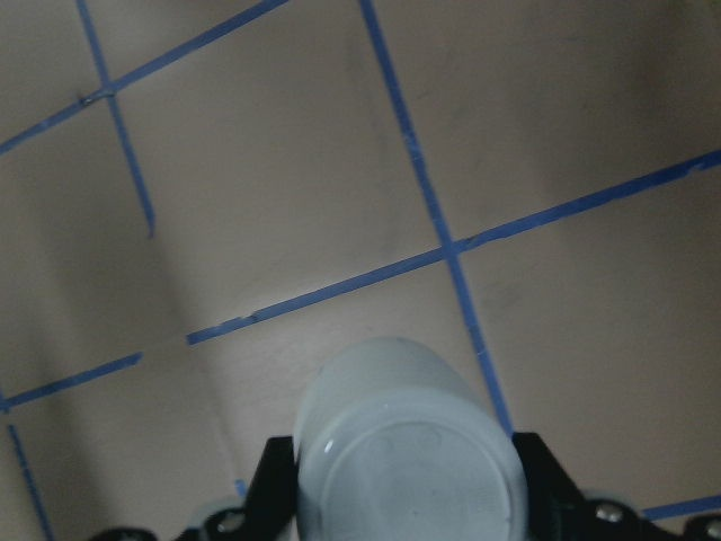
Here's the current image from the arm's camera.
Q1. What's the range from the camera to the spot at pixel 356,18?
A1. 0.411 m.

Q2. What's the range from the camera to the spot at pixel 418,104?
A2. 0.406 m.

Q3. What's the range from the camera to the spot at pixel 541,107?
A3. 0.384 m.

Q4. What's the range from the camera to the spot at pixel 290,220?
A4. 0.444 m.

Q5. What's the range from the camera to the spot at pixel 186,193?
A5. 0.465 m.

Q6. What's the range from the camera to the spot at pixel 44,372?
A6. 0.528 m.

